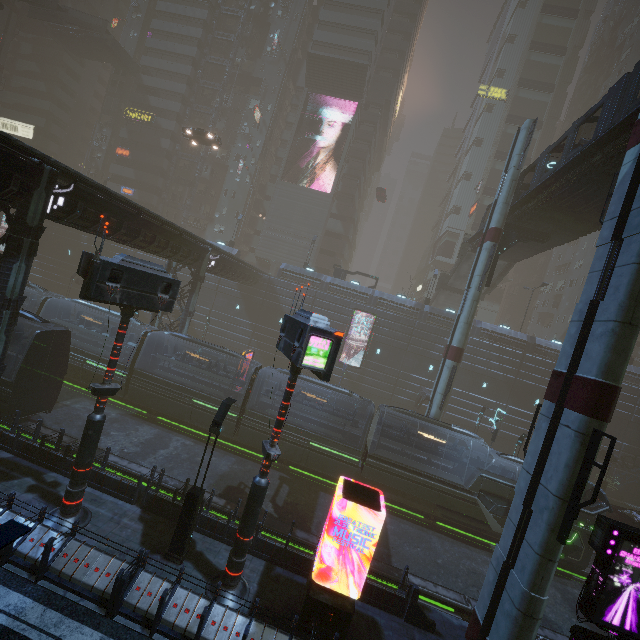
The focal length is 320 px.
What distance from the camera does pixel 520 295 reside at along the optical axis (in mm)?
63781

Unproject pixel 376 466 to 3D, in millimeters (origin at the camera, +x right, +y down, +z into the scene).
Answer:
(3490, 9049, 19766)

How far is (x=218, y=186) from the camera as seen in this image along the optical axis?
57.2 metres

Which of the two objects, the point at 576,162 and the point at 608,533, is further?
the point at 576,162

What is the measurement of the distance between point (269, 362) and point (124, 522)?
1062 inches

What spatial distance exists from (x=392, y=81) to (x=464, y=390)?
48.6 metres

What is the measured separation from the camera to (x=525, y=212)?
22.1 meters

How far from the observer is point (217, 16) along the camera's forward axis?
51.1m

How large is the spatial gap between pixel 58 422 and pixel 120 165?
4888 cm

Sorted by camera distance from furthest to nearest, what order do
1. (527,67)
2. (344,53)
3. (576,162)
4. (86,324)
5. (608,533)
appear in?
(527,67) > (344,53) > (86,324) > (576,162) > (608,533)

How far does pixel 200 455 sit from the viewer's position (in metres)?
20.0

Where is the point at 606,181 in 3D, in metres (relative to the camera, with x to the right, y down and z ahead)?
(14.35, -6.94, 16.03)

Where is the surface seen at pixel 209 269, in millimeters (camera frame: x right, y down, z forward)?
(-9388, -4291, 27188)

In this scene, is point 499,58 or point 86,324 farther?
point 499,58

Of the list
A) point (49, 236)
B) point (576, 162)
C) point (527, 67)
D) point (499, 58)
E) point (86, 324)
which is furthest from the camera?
point (499, 58)

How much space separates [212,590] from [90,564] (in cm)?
375

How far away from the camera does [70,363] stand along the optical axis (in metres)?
22.6

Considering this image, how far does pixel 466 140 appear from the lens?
63438 mm

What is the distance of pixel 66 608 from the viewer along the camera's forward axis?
870 centimetres

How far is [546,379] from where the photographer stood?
34719mm

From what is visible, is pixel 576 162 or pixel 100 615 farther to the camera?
pixel 576 162

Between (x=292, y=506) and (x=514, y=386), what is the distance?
29.1 meters

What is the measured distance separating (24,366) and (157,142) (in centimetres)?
4837
